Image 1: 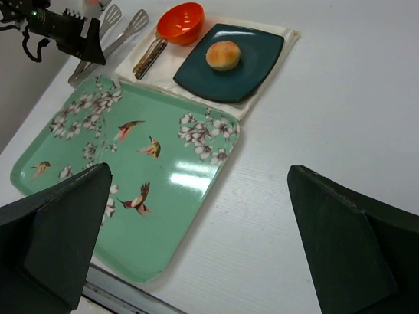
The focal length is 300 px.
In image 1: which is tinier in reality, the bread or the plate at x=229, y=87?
bread
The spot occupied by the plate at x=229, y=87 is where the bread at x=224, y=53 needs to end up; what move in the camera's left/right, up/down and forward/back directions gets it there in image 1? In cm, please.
right: 0.7, down: 6.6 and back: 1.2
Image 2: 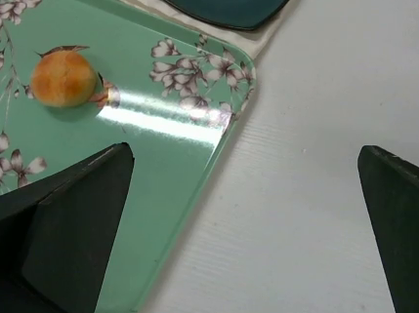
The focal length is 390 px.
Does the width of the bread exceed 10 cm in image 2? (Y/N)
N.
